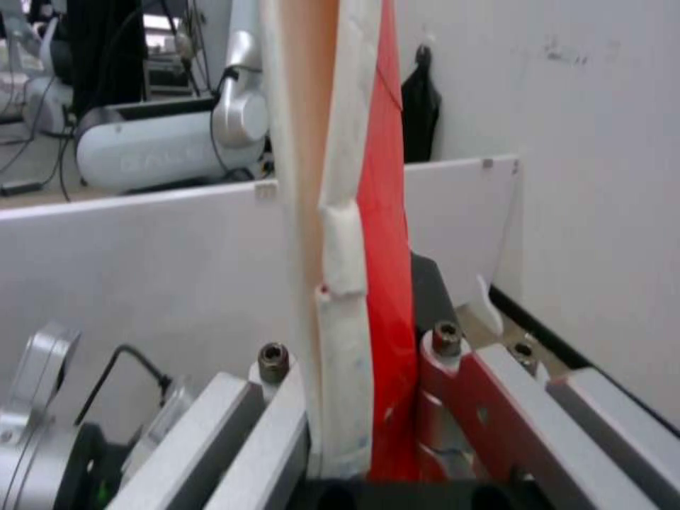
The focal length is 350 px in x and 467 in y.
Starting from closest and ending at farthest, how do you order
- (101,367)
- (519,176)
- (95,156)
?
(101,367)
(95,156)
(519,176)

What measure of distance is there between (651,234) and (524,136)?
398mm

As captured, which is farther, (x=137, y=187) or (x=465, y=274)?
(x=465, y=274)

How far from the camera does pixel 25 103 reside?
6.349 feet

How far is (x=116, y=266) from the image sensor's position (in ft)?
1.933

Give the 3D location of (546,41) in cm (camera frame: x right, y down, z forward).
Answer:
(60.9, -47.1, 101.7)

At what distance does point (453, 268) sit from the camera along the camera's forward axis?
1112 mm

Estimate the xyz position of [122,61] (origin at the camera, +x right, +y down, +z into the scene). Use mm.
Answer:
(-1036, -678, 1619)

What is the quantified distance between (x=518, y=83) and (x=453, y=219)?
0.415 m

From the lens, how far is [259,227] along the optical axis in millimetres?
707

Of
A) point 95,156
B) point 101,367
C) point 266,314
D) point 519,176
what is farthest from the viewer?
point 519,176

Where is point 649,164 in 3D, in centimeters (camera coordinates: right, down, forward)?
(75.9, -16.2, 84.4)

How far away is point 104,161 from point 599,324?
55.86 inches

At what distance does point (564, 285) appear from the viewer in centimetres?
104.8

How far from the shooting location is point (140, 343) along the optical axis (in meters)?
0.652

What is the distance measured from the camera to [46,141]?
183.8cm

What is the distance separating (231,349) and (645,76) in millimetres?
1098

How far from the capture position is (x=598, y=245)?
95.8 centimetres

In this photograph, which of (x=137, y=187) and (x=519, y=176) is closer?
(x=137, y=187)

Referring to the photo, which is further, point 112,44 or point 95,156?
point 112,44

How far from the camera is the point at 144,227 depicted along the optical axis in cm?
59.3

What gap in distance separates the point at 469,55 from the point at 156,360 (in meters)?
1.228

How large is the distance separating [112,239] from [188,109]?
0.553 m
